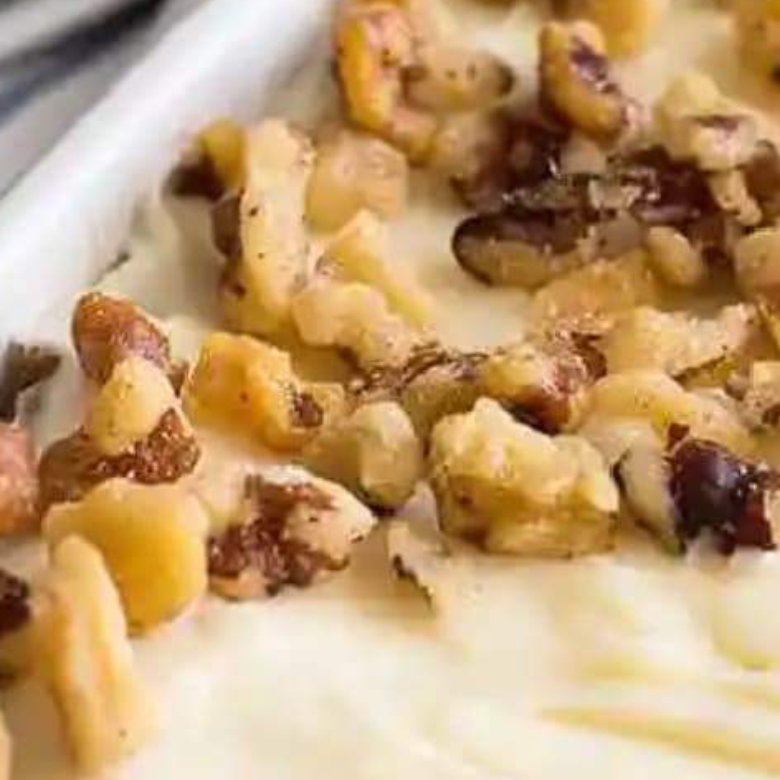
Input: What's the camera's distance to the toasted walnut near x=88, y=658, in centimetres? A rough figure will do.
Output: 45 cm.
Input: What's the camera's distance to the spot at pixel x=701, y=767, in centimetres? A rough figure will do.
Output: 45 cm.
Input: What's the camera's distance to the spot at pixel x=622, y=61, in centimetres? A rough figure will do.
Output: 53 cm.
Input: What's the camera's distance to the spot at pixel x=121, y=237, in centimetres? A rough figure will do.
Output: 50 cm.
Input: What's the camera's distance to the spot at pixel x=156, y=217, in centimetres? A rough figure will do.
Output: 50 cm.
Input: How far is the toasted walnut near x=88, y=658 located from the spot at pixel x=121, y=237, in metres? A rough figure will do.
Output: 0.06 m.
